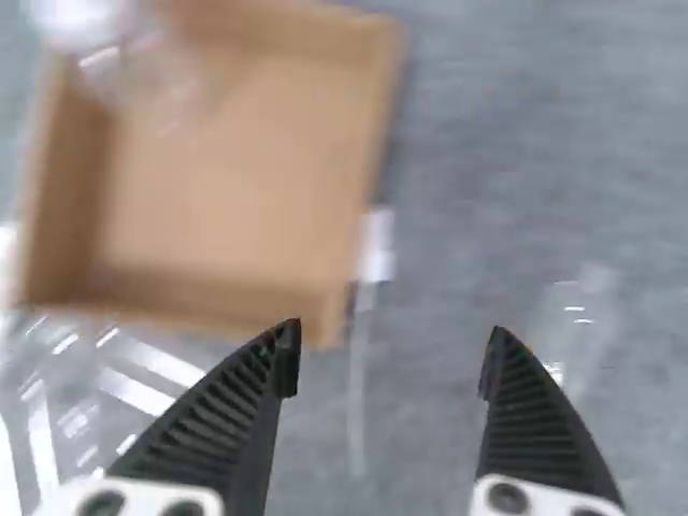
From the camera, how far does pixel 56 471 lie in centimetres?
26.6

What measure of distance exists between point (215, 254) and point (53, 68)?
12.0 centimetres

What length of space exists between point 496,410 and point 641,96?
0.274 metres

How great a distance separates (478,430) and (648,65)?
0.244 meters

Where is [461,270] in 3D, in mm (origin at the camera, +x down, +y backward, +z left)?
(6, -278, -61)

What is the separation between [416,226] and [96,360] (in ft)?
0.637

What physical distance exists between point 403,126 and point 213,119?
0.110 meters

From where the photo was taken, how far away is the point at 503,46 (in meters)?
0.297

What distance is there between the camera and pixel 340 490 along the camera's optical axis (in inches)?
10.88

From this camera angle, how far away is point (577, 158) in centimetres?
28.5

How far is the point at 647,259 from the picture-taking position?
11.22 inches

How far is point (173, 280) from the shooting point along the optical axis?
10.81 inches

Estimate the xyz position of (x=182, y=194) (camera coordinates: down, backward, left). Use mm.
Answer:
(-37, -278, 99)

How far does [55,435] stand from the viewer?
10.50 inches

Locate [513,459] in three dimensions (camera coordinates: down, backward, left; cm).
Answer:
(3.5, -8.5, -2.8)

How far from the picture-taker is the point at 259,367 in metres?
0.108

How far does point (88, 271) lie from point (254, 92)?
138 millimetres

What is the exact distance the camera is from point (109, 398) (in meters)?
0.270
